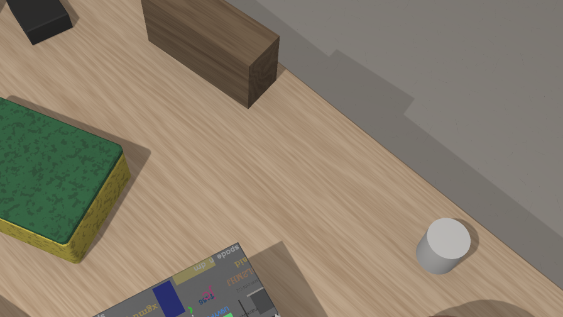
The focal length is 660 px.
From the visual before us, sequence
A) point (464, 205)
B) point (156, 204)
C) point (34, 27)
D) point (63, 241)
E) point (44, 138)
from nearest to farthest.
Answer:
1. point (63, 241)
2. point (44, 138)
3. point (156, 204)
4. point (34, 27)
5. point (464, 205)

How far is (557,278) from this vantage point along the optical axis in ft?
3.668

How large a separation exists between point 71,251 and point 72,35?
7.29 inches

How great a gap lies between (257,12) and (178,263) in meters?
1.012

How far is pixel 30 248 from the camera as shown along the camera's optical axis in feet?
1.372

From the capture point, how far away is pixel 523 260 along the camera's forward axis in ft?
1.420

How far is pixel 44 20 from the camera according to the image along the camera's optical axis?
484 mm

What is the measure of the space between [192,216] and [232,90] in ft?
0.320

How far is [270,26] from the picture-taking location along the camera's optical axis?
134.5 centimetres

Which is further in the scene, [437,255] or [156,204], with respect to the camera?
[156,204]

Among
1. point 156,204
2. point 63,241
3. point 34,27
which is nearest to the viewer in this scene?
point 63,241

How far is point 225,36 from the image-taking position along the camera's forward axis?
442 mm

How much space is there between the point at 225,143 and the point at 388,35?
3.138 ft

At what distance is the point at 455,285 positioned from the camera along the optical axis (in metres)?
0.422

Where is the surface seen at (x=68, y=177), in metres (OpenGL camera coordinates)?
(-0.129, -0.011, -0.399)

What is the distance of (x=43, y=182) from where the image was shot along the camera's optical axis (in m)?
0.396

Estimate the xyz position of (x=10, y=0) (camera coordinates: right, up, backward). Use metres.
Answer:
(-0.202, 0.118, -0.491)

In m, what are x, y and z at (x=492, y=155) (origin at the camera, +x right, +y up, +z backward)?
(0.395, 0.006, -1.228)

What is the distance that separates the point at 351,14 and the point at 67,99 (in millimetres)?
982

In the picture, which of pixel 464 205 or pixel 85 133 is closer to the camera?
pixel 85 133

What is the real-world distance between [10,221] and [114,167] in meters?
0.067

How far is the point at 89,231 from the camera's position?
410 millimetres

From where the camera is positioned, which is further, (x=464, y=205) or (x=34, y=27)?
(x=464, y=205)
